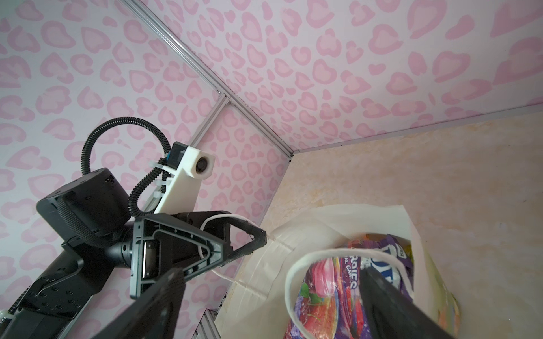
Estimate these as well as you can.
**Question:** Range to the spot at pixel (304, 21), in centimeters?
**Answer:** 45 cm.

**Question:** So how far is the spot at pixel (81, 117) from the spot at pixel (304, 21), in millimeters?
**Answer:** 697 mm.

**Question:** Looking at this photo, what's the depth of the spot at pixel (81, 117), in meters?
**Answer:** 0.58 m.

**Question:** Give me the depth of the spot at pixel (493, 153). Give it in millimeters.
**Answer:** 352 mm.

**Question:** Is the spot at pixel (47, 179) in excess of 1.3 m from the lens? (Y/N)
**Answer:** N.

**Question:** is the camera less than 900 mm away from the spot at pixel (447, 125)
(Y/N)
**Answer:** Y.

